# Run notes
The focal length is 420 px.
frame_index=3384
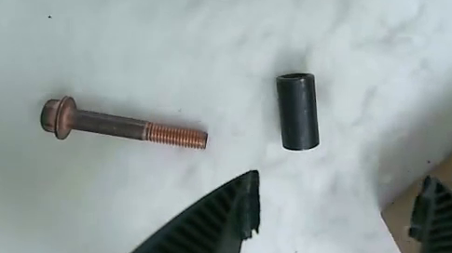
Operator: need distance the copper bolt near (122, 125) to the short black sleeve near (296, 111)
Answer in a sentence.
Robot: The actual distance between the copper bolt near (122, 125) and the short black sleeve near (296, 111) is close to 8.1 cm.
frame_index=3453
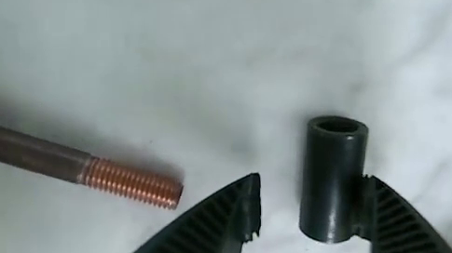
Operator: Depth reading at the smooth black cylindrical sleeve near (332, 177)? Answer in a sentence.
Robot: In this image, the depth of the smooth black cylindrical sleeve near (332, 177) is roughly 11.4 cm.
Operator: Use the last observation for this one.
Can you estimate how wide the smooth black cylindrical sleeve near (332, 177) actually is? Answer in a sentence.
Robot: Side to side, the width of the smooth black cylindrical sleeve near (332, 177) is about 1.7 cm.
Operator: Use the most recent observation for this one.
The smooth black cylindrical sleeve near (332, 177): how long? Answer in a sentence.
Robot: The physical length of the smooth black cylindrical sleeve near (332, 177) comes to roughly 3.7 cm.
